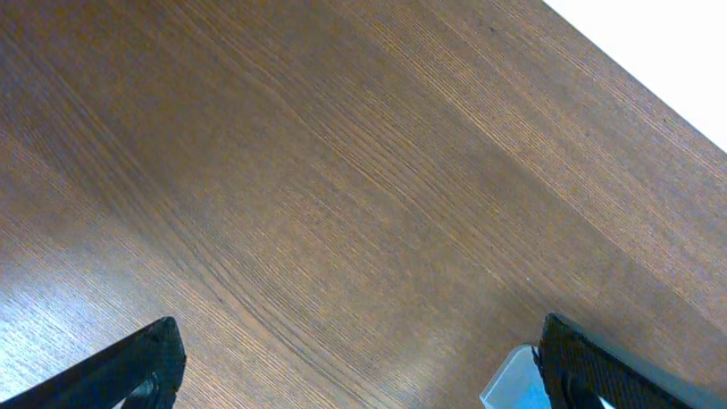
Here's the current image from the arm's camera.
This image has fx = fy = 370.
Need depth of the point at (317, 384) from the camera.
32.5 cm.
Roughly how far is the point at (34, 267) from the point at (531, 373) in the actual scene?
44.9 cm.
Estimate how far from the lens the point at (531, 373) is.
33.3 cm.
